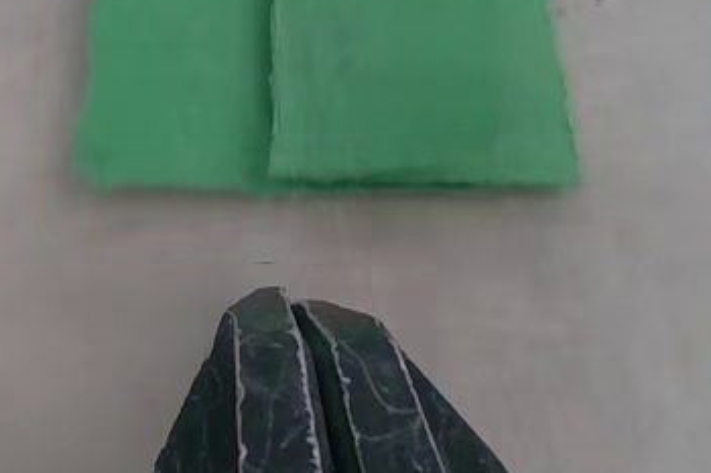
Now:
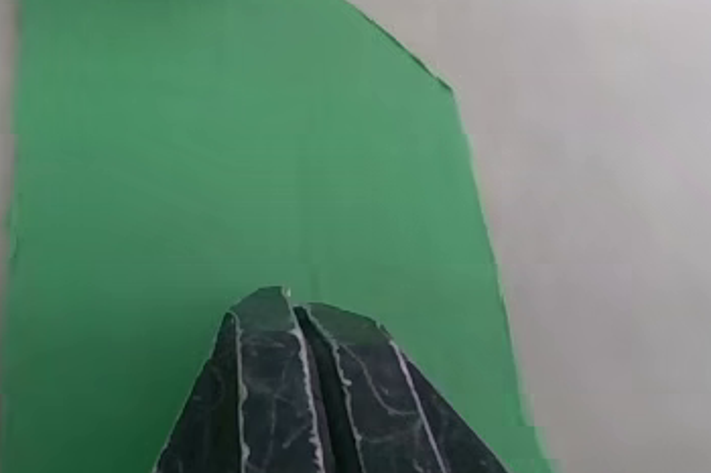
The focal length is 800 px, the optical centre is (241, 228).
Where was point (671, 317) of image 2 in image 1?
out of view
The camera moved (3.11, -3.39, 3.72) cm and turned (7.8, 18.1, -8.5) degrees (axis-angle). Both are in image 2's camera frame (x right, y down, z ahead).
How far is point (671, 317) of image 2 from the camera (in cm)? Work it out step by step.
Same point in image 1: out of view, so can't triangulate
Depth ≈ 11.5 cm
